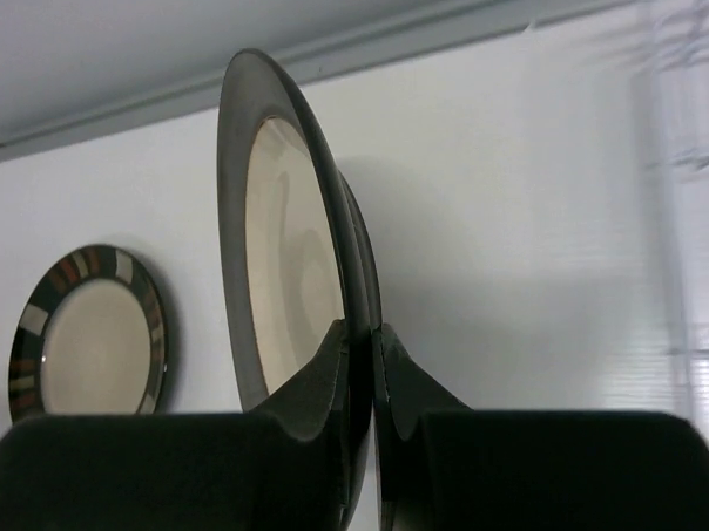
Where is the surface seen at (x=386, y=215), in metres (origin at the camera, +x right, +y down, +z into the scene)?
(0.024, -0.037, 0.336)

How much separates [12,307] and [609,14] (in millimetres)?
644

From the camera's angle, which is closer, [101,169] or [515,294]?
[515,294]

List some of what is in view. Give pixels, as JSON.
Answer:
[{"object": "silver-rimmed plate", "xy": [285, 236]}]

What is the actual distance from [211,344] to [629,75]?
362 millimetres

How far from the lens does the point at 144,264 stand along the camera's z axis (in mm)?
446

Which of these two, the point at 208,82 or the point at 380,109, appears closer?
the point at 380,109

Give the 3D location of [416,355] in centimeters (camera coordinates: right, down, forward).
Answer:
(4.1, 6.0, 30.8)

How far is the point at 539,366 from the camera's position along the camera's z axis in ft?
0.898

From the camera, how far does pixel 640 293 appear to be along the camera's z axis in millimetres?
255

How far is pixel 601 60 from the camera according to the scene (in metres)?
0.284

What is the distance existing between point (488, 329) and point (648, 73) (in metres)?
0.183

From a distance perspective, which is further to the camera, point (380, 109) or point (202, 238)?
point (202, 238)

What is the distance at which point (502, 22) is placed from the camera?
0.319 metres

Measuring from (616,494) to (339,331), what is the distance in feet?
0.343

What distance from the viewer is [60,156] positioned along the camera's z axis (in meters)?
0.542

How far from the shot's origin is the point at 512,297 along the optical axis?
28.7 centimetres

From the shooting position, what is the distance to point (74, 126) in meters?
0.542
